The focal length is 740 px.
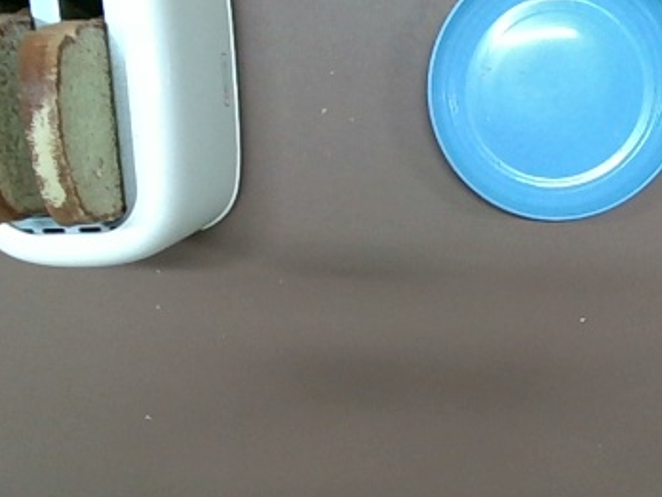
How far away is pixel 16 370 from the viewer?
2.159 ft

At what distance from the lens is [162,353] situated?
2.095 feet

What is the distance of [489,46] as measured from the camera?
54.5 centimetres

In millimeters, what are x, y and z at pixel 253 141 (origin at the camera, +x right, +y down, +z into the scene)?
(-59, -83, 590)

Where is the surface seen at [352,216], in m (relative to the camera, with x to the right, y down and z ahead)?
(0.019, -0.026, 0.593)

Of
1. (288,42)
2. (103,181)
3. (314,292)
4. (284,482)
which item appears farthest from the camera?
(284,482)

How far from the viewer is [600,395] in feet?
1.97

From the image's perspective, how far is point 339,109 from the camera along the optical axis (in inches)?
22.70

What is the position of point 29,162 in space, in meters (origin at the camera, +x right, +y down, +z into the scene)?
(-0.164, -0.047, 0.426)

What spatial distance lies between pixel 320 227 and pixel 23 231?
0.732 feet

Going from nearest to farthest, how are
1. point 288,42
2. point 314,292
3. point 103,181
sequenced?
point 103,181 → point 288,42 → point 314,292

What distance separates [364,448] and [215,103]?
1.034 ft

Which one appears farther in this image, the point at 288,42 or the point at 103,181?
the point at 288,42

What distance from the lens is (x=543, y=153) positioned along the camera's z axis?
557 mm

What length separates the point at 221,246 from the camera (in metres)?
0.61

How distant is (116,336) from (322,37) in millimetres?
299

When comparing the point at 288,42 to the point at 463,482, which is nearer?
the point at 288,42

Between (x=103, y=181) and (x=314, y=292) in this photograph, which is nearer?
(x=103, y=181)

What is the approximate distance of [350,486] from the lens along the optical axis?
0.65 meters

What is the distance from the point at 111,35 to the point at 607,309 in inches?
16.44

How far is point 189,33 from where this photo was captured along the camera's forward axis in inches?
18.31

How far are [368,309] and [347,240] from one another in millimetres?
60

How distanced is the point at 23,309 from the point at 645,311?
0.52m
